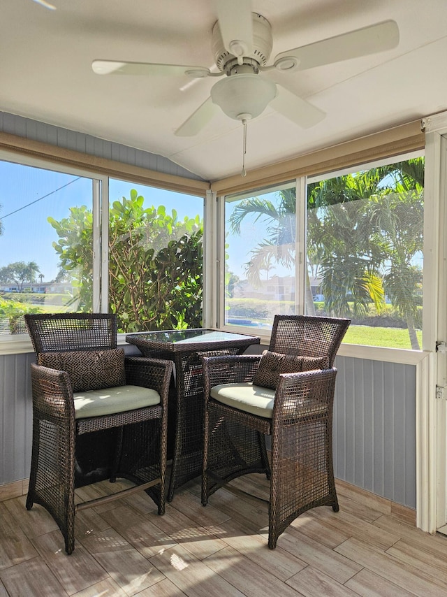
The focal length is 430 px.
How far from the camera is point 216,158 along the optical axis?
3.25m

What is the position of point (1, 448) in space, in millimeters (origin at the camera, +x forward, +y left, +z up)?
(2541, 1327, -894)

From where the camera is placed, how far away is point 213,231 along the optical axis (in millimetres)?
3754

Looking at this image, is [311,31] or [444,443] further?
[444,443]

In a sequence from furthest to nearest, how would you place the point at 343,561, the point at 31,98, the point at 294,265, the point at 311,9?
the point at 294,265
the point at 31,98
the point at 343,561
the point at 311,9

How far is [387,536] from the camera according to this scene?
2.22m

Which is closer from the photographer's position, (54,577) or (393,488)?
(54,577)

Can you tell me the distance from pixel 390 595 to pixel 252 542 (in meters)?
0.66

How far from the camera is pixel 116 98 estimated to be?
2377mm

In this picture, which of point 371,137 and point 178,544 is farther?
point 371,137

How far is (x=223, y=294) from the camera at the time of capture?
3.70m

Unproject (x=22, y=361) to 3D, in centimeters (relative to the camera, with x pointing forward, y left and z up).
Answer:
(264, 124, -39)

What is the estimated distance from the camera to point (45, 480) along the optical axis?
7.70ft

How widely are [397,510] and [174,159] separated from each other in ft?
9.39

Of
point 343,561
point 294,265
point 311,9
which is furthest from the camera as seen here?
point 294,265

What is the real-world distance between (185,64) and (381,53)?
0.89m

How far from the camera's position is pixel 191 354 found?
2711mm

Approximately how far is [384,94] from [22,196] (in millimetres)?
2200

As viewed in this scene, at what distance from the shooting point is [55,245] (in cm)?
283

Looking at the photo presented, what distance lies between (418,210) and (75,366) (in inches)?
84.8

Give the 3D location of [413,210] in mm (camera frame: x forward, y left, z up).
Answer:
(2459, -1099, 506)

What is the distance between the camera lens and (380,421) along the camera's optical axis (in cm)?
253

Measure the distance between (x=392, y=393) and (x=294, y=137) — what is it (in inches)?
67.3
